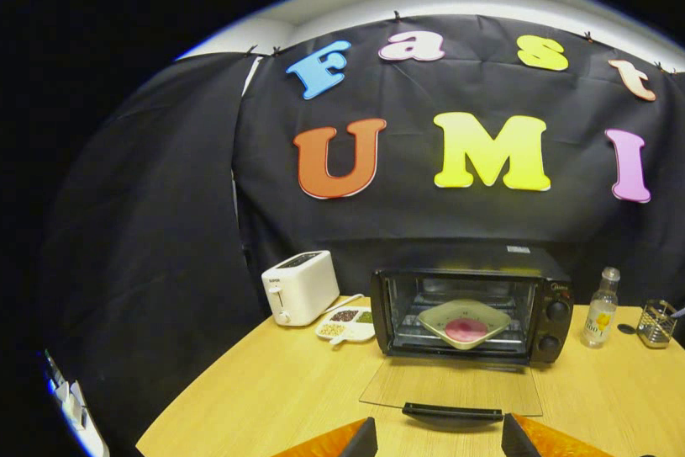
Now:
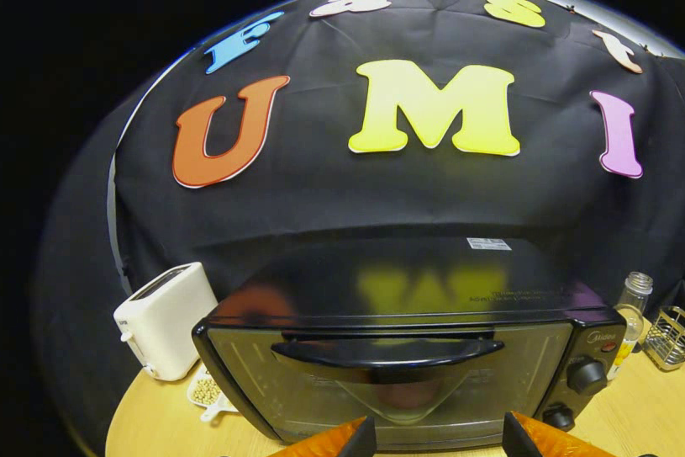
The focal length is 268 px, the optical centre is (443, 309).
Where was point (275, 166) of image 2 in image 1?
[381, 190]
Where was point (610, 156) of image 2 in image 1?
[621, 185]
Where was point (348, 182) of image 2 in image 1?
[433, 205]
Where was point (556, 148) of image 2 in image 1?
[578, 182]
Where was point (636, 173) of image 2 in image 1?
[645, 198]
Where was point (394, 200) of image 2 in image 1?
[465, 221]
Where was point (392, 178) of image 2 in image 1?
[463, 204]
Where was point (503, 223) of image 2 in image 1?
[538, 239]
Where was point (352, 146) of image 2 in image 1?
[437, 182]
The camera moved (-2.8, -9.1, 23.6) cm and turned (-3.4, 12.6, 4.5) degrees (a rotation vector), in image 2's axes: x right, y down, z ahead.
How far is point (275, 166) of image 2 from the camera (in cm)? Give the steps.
In image 1: (381, 190)
Lens distortion: too large to triangulate
Estimated depth: about 37.7 cm
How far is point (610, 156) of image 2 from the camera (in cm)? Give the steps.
In image 1: (621, 185)
Lens distortion: too large to triangulate
Estimated depth: about 44.6 cm
